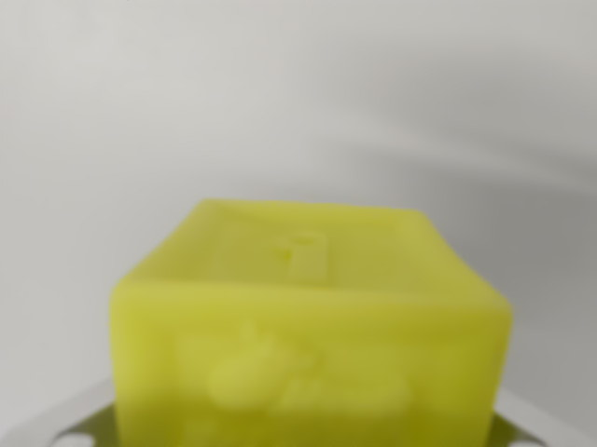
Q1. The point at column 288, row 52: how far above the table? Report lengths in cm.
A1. 0.0 cm.

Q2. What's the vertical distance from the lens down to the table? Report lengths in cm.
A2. 26.2 cm.

